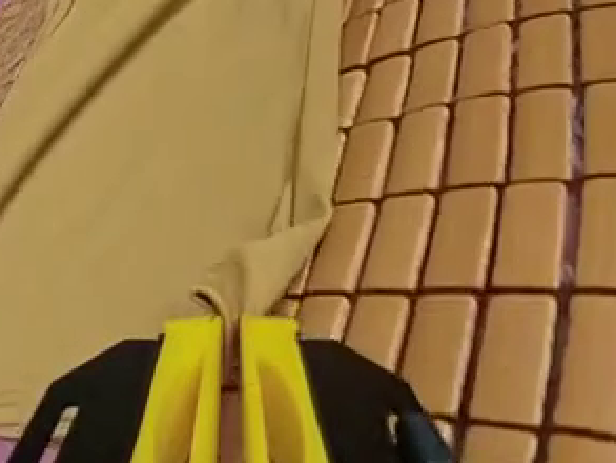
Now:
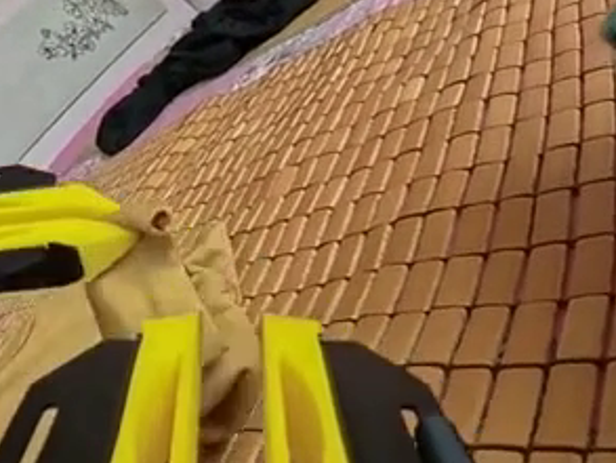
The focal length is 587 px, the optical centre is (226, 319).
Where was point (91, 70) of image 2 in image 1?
out of view
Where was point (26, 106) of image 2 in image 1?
out of view
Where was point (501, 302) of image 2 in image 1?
out of view
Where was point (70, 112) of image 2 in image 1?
out of view
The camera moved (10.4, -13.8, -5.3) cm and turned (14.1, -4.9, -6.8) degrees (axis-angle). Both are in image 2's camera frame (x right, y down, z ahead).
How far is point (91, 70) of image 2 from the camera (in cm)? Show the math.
Same point in image 1: out of view, so can't triangulate
Depth ≈ 170.0 cm
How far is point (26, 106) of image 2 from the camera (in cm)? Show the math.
Same point in image 1: out of view, so can't triangulate
Depth ≈ 157.1 cm
